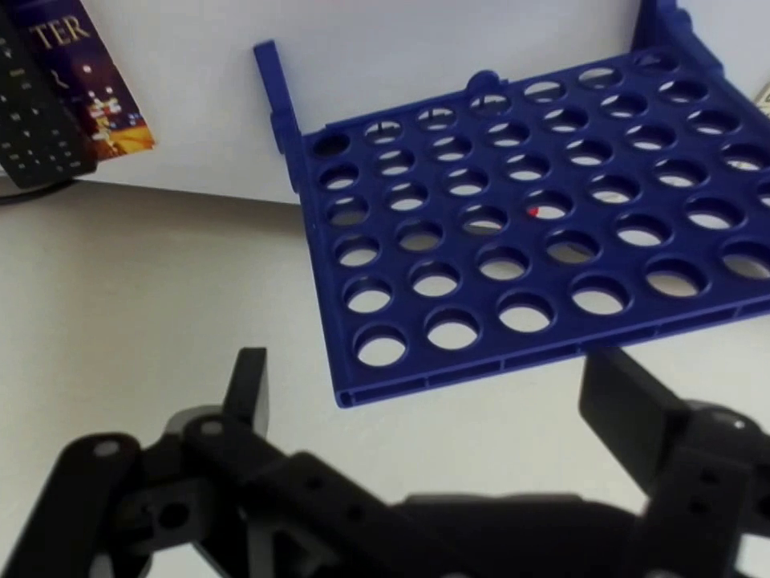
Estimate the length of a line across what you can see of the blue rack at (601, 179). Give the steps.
Real size ~ 23.2 cm
Edges: (305, 225), (769, 120)
Size in the image = sqrt((769 - 305)**2 + (225 - 120)**2) = 476 px
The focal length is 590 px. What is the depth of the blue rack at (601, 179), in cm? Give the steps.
Distance = focal length * real size / size in the image = 590 * 23.2 / 476 = 28.8 cm
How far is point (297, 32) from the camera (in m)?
0.386
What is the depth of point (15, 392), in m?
0.397
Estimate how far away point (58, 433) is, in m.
0.390
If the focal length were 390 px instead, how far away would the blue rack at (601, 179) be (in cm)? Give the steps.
Distance = focal length * real size / size in the image = 390 * 23.2 / 476 = 19.0 cm
